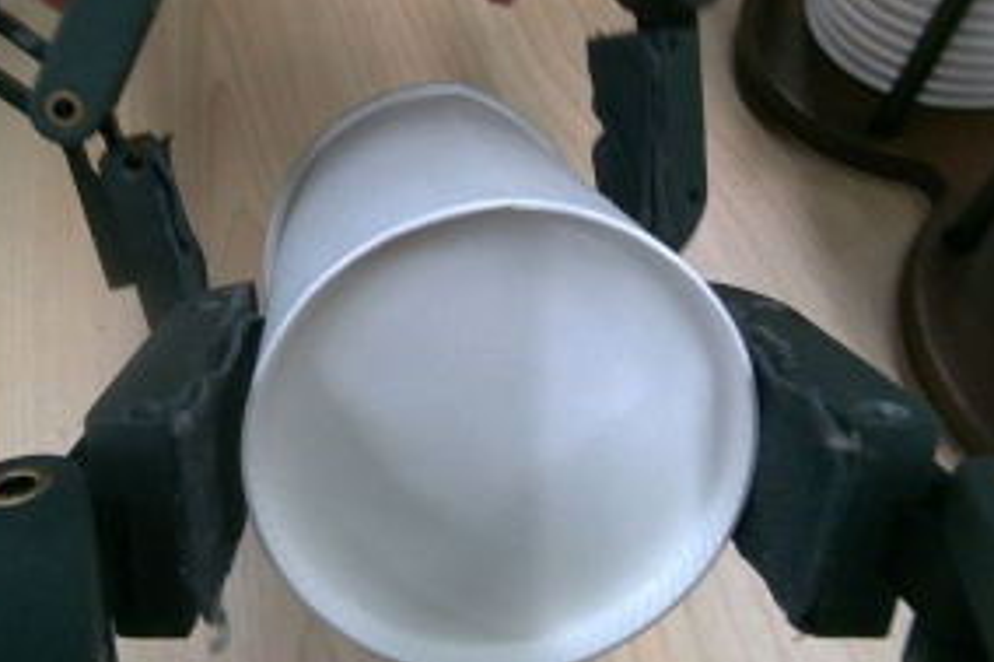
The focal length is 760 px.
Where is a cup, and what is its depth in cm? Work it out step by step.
Location: (502, 415)
Opposite edges: (301, 593), (630, 221)
Size in pixels = sqrt((630 - 301)^2 + (593 - 221)^2) = 497 px
Physical size ≈ 4.9 cm
Distance = focal length * physical size / size in pixels = 760 * 4.9 / 497 = 7.5 cm
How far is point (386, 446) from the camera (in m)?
0.08
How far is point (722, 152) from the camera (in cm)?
22.2
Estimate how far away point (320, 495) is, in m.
0.08
